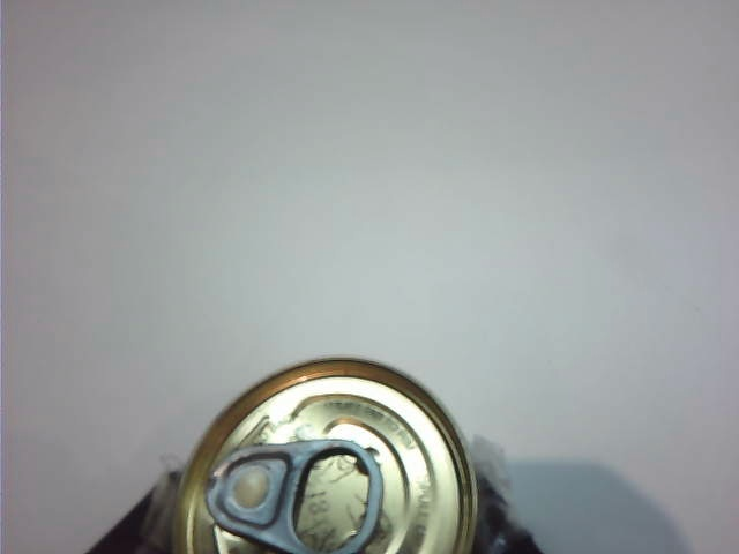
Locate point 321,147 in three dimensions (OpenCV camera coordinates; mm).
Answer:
(-21, -48, 198)

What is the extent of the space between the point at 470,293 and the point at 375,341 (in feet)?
0.10

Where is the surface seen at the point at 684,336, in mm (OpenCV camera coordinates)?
(82, 16, 141)

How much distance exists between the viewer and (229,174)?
0.20 metres

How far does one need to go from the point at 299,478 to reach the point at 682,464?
0.301 ft

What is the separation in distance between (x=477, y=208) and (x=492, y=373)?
57 mm

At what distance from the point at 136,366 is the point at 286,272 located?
5.3 centimetres

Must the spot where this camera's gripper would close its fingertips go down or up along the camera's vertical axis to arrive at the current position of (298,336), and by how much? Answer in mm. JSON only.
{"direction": "up", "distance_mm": 19}

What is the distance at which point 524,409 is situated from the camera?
5.39 inches

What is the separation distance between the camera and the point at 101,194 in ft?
0.67

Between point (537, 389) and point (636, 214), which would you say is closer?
point (537, 389)

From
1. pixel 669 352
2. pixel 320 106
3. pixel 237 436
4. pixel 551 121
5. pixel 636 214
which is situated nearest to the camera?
pixel 237 436

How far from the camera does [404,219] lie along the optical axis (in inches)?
6.89

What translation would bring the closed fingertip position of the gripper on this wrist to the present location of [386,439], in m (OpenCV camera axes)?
(0.011, -0.006, 0.003)

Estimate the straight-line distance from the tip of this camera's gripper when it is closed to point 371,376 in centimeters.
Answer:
2.1

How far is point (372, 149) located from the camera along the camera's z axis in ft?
0.64

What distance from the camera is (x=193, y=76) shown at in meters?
0.23

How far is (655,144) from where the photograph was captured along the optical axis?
0.18 metres

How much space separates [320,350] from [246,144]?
0.313 ft

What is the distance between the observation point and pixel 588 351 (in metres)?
0.14

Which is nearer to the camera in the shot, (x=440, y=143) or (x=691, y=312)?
(x=691, y=312)

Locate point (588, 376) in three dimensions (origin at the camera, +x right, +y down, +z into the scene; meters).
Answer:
(0.056, 0.027, 0.139)

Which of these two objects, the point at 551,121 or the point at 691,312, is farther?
the point at 551,121

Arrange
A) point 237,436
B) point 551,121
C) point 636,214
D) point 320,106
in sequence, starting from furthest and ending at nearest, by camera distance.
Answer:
1. point 320,106
2. point 551,121
3. point 636,214
4. point 237,436

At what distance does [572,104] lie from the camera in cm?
19.1

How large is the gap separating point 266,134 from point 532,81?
0.10 meters

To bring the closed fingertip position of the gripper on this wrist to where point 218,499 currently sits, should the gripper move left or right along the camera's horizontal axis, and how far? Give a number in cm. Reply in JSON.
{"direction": "left", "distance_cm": 1.9}
